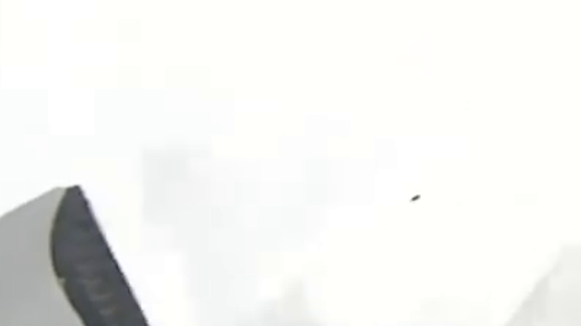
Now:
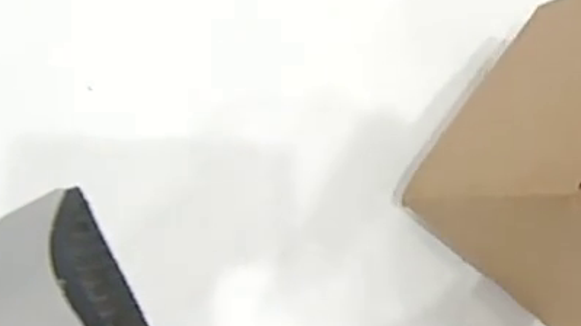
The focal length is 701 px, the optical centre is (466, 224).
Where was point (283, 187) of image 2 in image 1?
out of view
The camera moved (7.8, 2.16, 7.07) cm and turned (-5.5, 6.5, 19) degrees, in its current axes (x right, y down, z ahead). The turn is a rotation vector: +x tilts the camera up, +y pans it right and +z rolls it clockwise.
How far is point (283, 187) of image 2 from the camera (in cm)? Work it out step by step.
Match in image 1: out of view, so can't triangulate
Estimated depth ~ 20.1 cm
